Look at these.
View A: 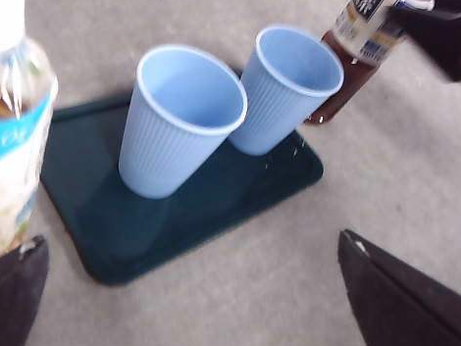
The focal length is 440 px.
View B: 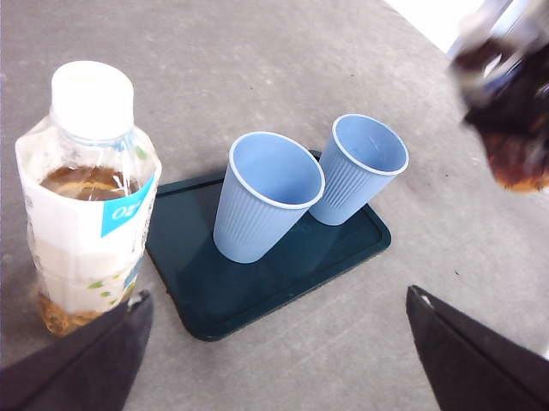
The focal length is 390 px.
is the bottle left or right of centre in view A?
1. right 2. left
1. right
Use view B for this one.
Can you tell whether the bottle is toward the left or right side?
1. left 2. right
1. left
